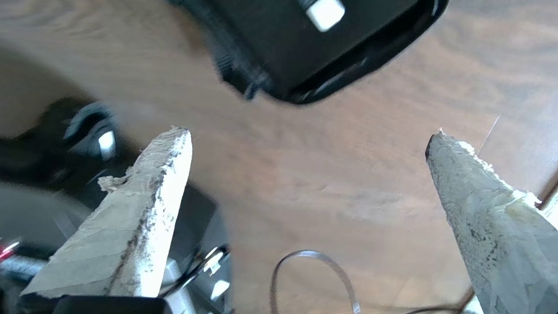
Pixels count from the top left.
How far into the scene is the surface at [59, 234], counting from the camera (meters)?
0.375 meters.
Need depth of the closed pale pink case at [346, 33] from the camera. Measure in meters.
No closed pale pink case in this image.
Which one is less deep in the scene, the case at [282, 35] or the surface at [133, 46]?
The case at [282, 35].
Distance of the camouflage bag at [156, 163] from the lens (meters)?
Can't see any camouflage bag.
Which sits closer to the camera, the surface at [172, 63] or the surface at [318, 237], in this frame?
The surface at [172, 63].
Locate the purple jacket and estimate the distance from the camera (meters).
No purple jacket visible.
